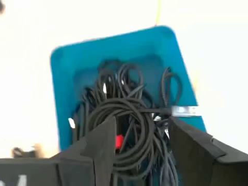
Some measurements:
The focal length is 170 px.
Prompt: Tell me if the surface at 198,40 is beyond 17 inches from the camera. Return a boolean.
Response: False

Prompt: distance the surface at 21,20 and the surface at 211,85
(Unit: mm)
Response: 383 millimeters

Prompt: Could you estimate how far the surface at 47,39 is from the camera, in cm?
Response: 32.1 centimeters

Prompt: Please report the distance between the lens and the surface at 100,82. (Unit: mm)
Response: 250 millimeters

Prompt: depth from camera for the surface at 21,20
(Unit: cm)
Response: 33.6 centimeters

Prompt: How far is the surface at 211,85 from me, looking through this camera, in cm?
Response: 28.1 centimeters

